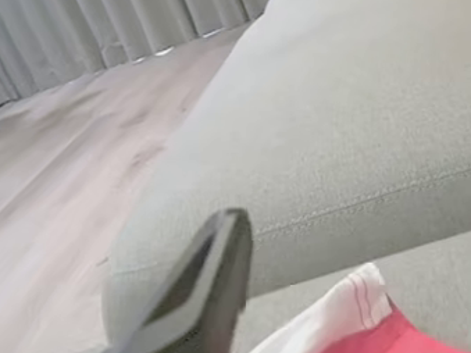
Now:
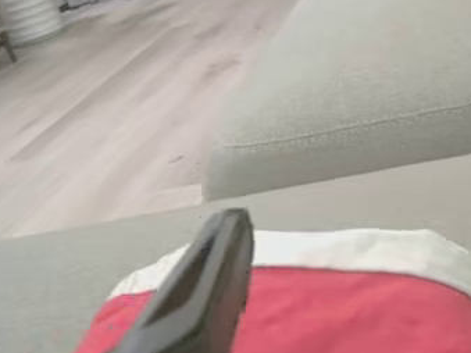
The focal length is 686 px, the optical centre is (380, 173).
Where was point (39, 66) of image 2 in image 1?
out of view
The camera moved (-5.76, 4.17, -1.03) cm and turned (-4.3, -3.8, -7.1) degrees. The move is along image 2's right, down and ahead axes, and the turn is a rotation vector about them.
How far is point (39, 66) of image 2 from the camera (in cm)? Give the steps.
In image 1: out of view, so can't triangulate
Depth by eye ≈ 278.4 cm
